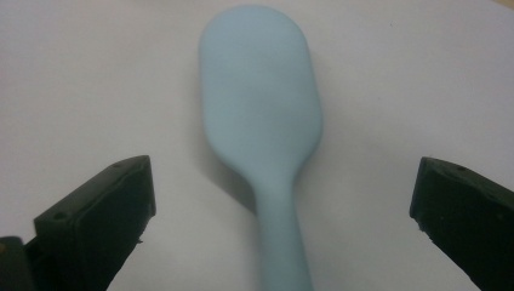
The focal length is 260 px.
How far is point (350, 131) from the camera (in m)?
0.198
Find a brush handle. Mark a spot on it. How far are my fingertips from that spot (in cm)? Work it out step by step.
Where the fingertips would meet: pixel (277, 160), depth ≈ 11.2 cm
Brush handle: pixel (286, 277), depth ≈ 15.1 cm
Forward = object depth - fingertip depth = 15.1 - 11.2 = 3.9 cm
Right of the fingertips ≈ 0.8 cm
Down from the fingertips ≈ 6.9 cm
Total distance = √(forward² + right² + down²) = √(3.9² + 0.8² + 6.9²) = 8.0 cm
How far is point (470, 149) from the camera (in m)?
0.197
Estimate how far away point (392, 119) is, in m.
0.204
